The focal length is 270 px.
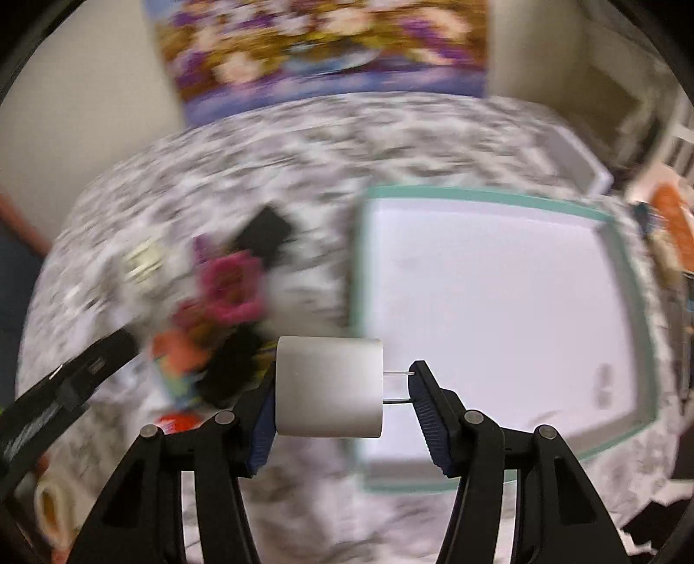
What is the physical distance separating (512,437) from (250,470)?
0.267 feet

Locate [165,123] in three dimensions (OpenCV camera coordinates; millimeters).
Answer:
(-429, -416, 420)

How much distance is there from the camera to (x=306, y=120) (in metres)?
0.34

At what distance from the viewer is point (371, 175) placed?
266 mm

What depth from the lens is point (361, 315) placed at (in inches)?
7.07

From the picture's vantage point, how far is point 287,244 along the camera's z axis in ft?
0.80

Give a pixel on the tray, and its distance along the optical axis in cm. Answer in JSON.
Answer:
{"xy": [499, 303], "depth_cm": 19.1}

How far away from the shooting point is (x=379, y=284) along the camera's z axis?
21.2 centimetres

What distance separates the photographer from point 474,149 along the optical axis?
273 millimetres

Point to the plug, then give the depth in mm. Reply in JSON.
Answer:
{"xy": [328, 387], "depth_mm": 97}

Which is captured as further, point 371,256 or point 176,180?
point 176,180

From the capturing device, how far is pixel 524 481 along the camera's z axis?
5.3 centimetres

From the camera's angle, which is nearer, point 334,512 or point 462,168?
point 334,512

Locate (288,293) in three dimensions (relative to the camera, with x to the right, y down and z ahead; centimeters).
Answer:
(-4.8, -0.5, 22.2)

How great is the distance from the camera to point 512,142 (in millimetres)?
276

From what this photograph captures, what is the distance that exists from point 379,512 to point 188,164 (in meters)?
0.51

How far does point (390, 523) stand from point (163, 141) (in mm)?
748

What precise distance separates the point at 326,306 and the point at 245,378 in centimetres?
8.6
